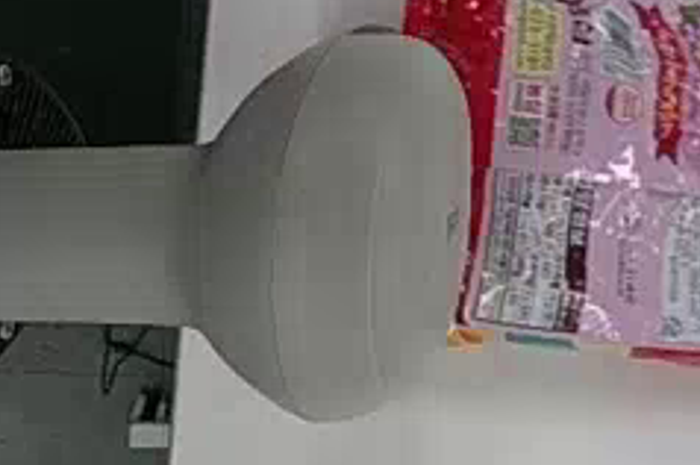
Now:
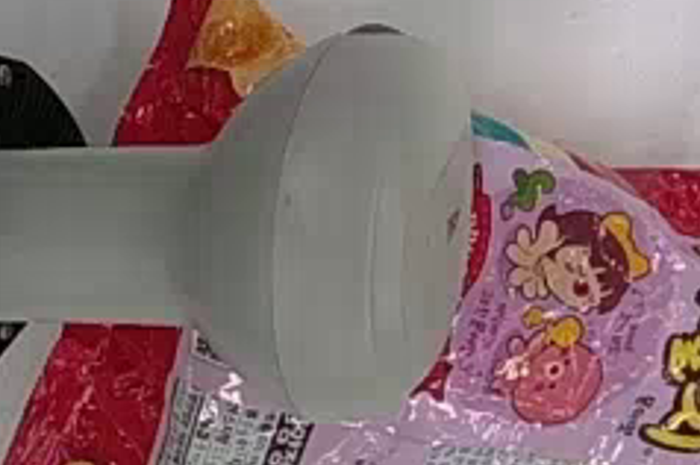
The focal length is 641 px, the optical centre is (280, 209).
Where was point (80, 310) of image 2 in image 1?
moved
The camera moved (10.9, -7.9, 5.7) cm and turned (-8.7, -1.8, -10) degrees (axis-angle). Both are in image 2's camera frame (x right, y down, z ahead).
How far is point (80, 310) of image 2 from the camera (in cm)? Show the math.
Match in image 1: it moved, so can't triangulate
Estimated depth ≈ 11.4 cm
